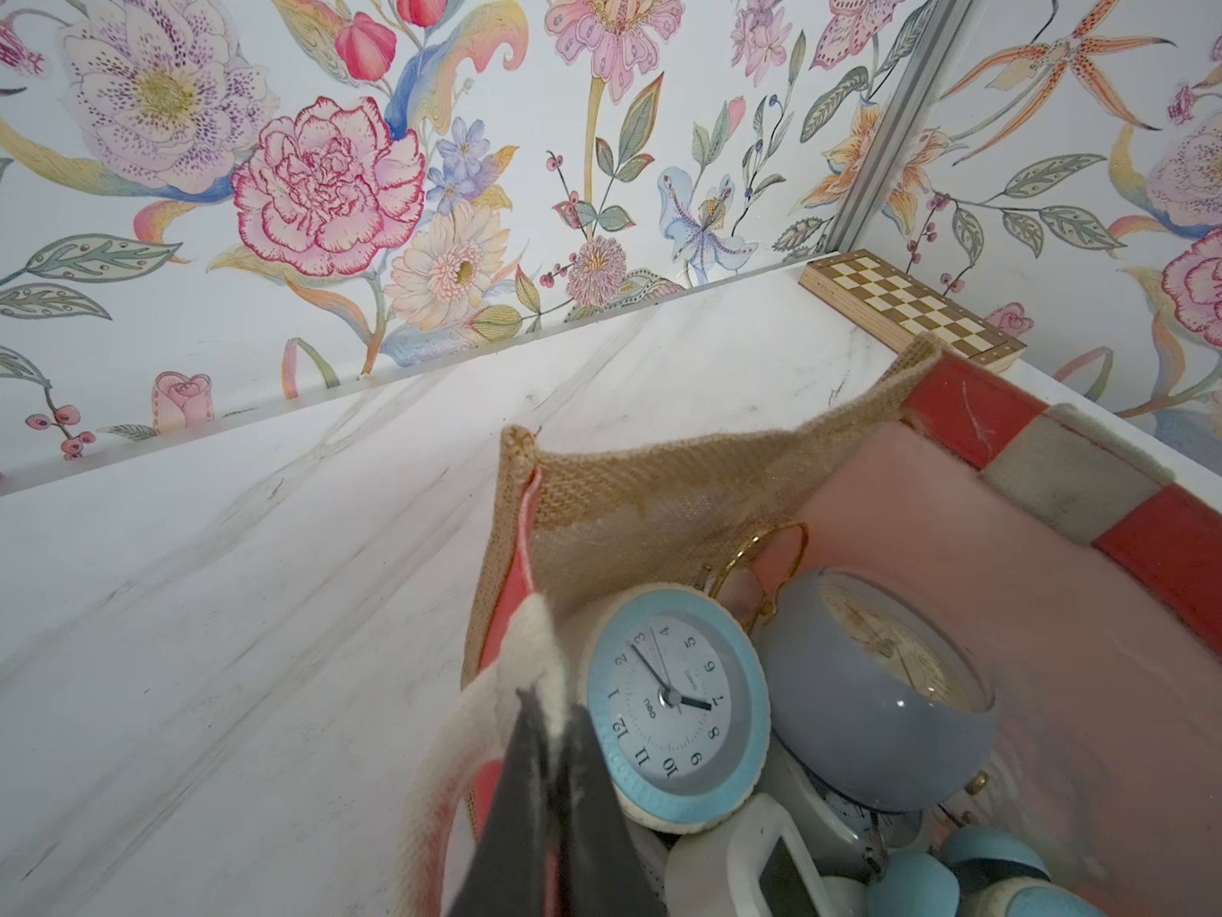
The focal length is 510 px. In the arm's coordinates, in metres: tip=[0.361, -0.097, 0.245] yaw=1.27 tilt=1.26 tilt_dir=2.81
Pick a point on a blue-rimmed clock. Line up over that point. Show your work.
Blue-rimmed clock: at (673, 685)
Where the gripper would land: (557, 737)
Error right in the image ~ 0.052 m
Error up in the image ~ 0.048 m
Image right, in the arm's axes = (cos(yaw), sin(yaw)) = (cos(1.27), sin(1.27)) = (0.296, 0.955)
Image up, in the arm's axes = (-sin(yaw), cos(yaw)) = (-0.955, 0.296)
Move = error right * image right + error up * image up = 0.052 * (0.296, 0.955) + 0.048 * (-0.955, 0.296) = (-0.030, 0.064) m
Goal = tip + move = (0.361, -0.097) + (-0.030, 0.064) = (0.331, -0.033) m
Length of the move = sqrt((-0.030)**2 + 0.064**2) = 0.071 m
Already lined up (within 0.02 m)? 0.071 >= 0.02, so no
